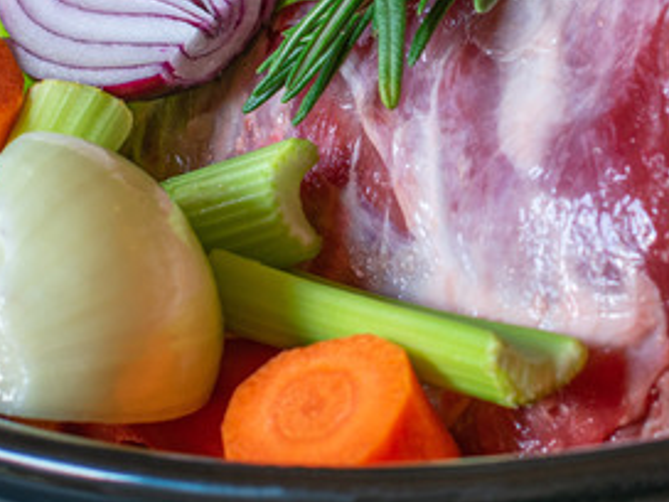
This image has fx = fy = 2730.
- the white onion half at (x=77, y=294) depth estimate: 47.0 cm
